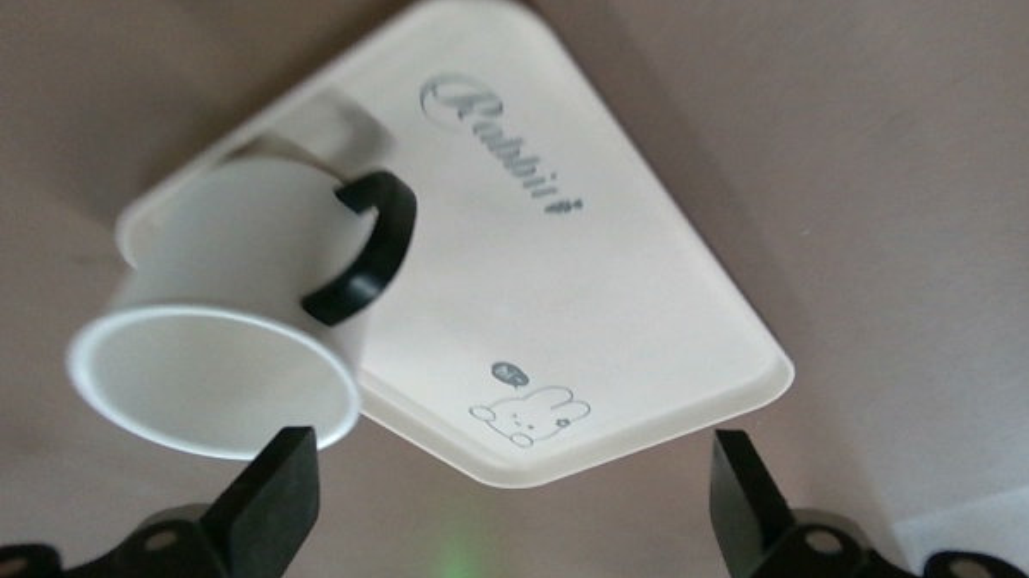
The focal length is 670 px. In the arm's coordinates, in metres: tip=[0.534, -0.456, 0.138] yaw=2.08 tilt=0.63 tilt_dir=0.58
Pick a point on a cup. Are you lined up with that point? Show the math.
Cup: at (219, 348)
Spot straight below the gripper: (510, 141)
Offset right in the image: about -0.126 m
Offset up in the image: about -0.067 m
Image right, in the arm's axes = (cos(yaw), sin(yaw)) = (cos(2.08), sin(2.08)) = (-0.487, 0.873)
Image up, in the arm's axes = (-sin(yaw), cos(yaw)) = (-0.873, -0.487)
Move = offset right * image right + offset up * image up = -0.126 * (-0.487, 0.873) + (-0.067) * (-0.873, -0.487) = (0.120, -0.077) m
Goal = tip + move = (0.534, -0.456) + (0.120, -0.077) = (0.654, -0.533) m
Distance to move = sqrt(0.120^2 + (-0.077)^2) = 0.143 m
Lined up (within 0.02 m)? 0.143 >= 0.02, so no
